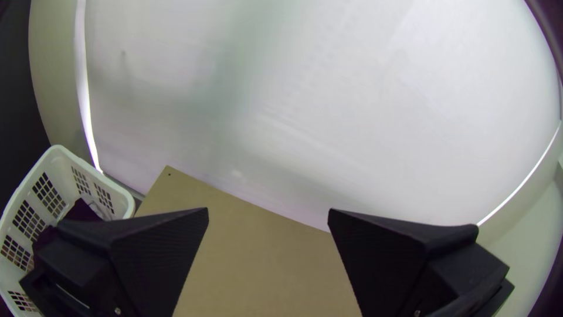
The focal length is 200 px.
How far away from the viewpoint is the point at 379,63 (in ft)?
1.029

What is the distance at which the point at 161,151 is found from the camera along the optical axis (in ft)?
1.874

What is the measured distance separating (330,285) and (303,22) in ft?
2.132

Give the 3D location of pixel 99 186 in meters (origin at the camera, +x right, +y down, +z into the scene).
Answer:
(-0.483, 0.069, 0.433)

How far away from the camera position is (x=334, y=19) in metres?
0.278

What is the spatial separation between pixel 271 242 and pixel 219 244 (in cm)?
14.3

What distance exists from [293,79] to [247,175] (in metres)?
0.310

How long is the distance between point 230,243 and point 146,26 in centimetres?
55.5

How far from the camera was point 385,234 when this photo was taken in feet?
0.197

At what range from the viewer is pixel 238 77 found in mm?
386

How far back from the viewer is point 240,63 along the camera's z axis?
0.364m

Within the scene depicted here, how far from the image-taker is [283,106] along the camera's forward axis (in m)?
0.419

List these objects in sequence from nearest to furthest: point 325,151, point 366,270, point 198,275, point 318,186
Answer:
1. point 366,270
2. point 198,275
3. point 325,151
4. point 318,186

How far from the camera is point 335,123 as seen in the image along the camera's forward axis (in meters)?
0.426

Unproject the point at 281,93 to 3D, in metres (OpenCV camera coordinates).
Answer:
(0.028, -0.142, 0.399)

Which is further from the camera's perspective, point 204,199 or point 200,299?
point 204,199

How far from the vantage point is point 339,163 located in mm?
501

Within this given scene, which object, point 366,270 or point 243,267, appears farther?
point 243,267

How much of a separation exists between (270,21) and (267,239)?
0.514m

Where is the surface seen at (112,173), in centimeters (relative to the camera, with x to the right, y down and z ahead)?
(-70.4, 5.1, 72.1)

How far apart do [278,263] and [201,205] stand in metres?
0.256

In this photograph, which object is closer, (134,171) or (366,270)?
(366,270)

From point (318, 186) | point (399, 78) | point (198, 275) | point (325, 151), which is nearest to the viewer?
point (399, 78)
